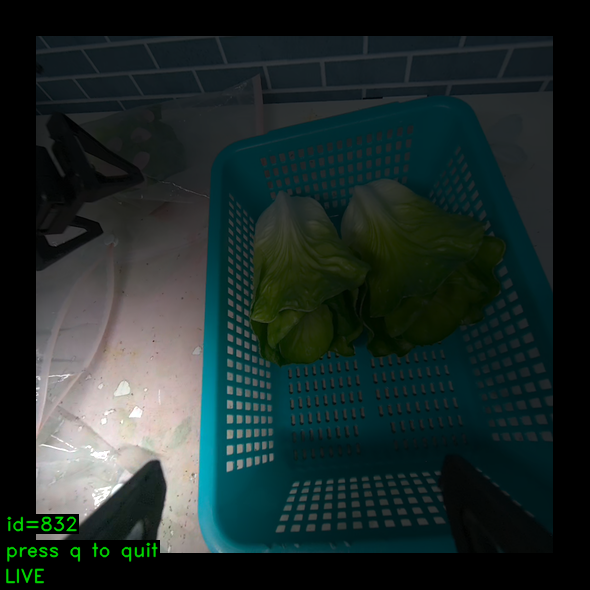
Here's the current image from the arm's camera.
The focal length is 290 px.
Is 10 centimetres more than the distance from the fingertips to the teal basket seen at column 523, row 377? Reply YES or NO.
NO
